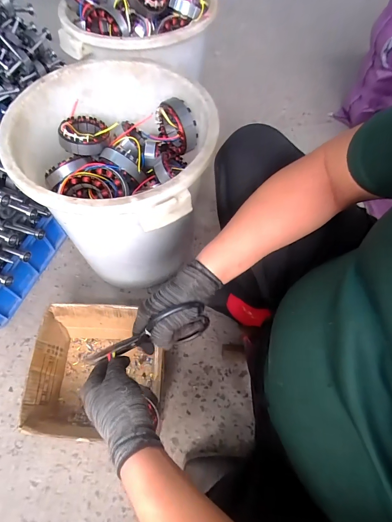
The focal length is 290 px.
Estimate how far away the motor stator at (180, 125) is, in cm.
66.3
